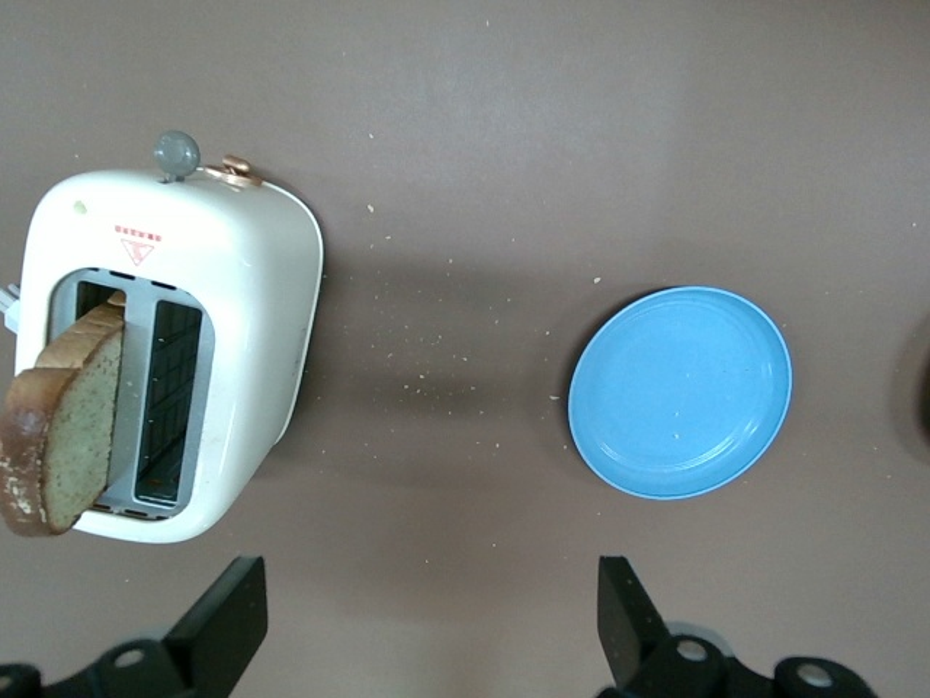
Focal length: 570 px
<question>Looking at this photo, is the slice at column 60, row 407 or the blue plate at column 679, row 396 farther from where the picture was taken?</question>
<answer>blue plate</answer>
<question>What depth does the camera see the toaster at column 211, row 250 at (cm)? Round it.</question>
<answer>30</answer>
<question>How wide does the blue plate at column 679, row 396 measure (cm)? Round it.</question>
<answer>20</answer>
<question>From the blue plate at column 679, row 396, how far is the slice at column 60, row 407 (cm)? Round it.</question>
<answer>46</answer>
